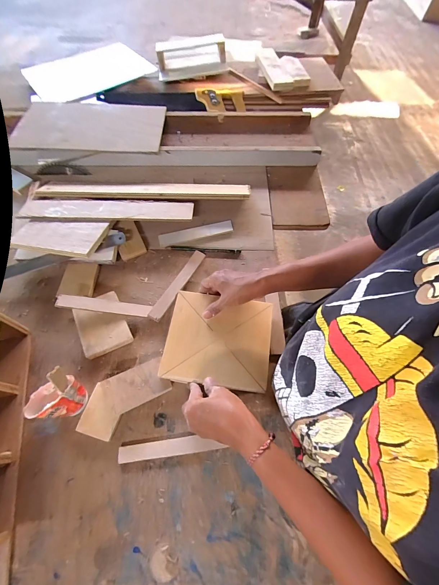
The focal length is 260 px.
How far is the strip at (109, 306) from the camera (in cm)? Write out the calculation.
Opposite edges: (56, 299), (150, 311)
True size ~ 16.4 cm
Size in the image = sqrt((150 - 56)**2 + (311 - 299)**2) = 95 px
Depth = focal length * true size / size in the image = 260 * 16.4 / 95 = 44.9 cm
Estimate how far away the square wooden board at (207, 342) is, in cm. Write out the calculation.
Opposite edges: (167, 334), (270, 348)
True size ~ 16.9 cm
Size in the image = sqrt((270 - 167)**2 + (348 - 334)**2) = 104 px
Depth = focal length * true size / size in the image = 260 * 16.9 / 104 = 42.2 cm
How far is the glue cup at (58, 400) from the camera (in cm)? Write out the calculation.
Opposite edges: (26, 403), (88, 399)
True size ~ 8.8 cm
Size in the image = sqrt((88 - 26)**2 + (403 - 399)**2) = 62 px
Depth = focal length * true size / size in the image = 260 * 8.8 / 62 = 36.9 cm
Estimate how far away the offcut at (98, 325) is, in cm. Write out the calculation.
Opposite edges: (100, 295), (120, 347)
True size ~ 9.8 cm
Size in the image = sqrt((120 - 100)**2 + (347 - 295)**2) = 56 px
Depth = focal length * true size / size in the image = 260 * 9.8 / 56 = 45.5 cm
